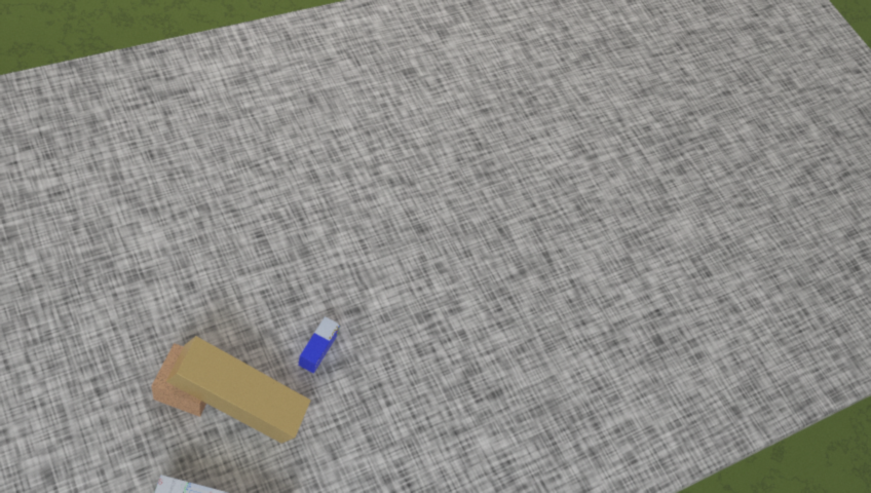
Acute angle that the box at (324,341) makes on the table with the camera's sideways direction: 64 degrees
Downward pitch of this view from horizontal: 57 degrees
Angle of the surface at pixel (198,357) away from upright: 68 degrees
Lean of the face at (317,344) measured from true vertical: 90 degrees
